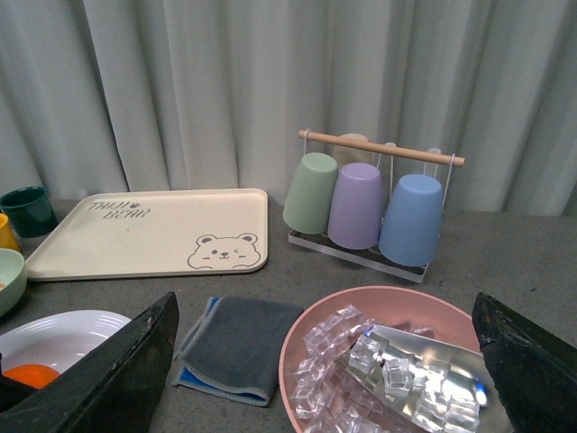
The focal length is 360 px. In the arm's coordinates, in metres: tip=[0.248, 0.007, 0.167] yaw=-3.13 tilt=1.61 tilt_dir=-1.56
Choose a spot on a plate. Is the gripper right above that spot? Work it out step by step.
Plate: pixel (57, 340)
Going straight down, the gripper lands: below the picture
Error right in the picture: about -0.288 m
Error up in the picture: about 0.223 m
Picture right, in the arm's axes = (cos(yaw), sin(yaw)) = (cos(-3.13), sin(-3.13)) = (-1.000, -0.012)
Picture up, in the arm's axes = (-sin(yaw), cos(yaw)) = (0.012, -1.000)
Move = error right * picture right + error up * picture up = -0.288 * (-1.000, -0.012) + 0.223 * (0.012, -1.000) = (0.291, -0.220) m
Target = tip + move = (0.248, 0.007) + (0.291, -0.220) = (0.539, -0.213) m
Length of the move = sqrt(0.291^2 + (-0.220)^2) = 0.365 m
Lined up (within 0.02 m)? 0.365 >= 0.02, so no
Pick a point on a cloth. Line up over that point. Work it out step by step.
Cloth: pixel (229, 354)
Going straight down, the gripper lands: below the picture
Error right in the picture: about -0.086 m
Error up in the picture: about 0.214 m
Picture right, in the arm's axes = (cos(yaw), sin(yaw)) = (cos(-3.13), sin(-3.13)) = (-1.000, -0.012)
Picture up, in the arm's axes = (-sin(yaw), cos(yaw)) = (0.012, -1.000)
Move = error right * picture right + error up * picture up = -0.086 * (-1.000, -0.012) + 0.214 * (0.012, -1.000) = (0.089, -0.213) m
Target = tip + move = (0.248, 0.007) + (0.089, -0.213) = (0.337, -0.206) m
Length of the move = sqrt(0.089^2 + (-0.213)^2) = 0.231 m
Lined up already (within 0.02 m)? 0.231 >= 0.02, so no
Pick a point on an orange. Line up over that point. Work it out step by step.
Orange: pixel (37, 376)
Going straight down, the gripper lands: below the picture
Error right in the picture: about -0.255 m
Error up in the picture: about 0.152 m
Picture right, in the arm's axes = (cos(yaw), sin(yaw)) = (cos(-3.13), sin(-3.13)) = (-1.000, -0.012)
Picture up, in the arm's axes = (-sin(yaw), cos(yaw)) = (0.012, -1.000)
Move = error right * picture right + error up * picture up = -0.255 * (-1.000, -0.012) + 0.152 * (0.012, -1.000) = (0.257, -0.149) m
Target = tip + move = (0.248, 0.007) + (0.257, -0.149) = (0.505, -0.142) m
Length of the move = sqrt(0.257^2 + (-0.149)^2) = 0.297 m
Lined up already (within 0.02 m)? 0.297 >= 0.02, so no
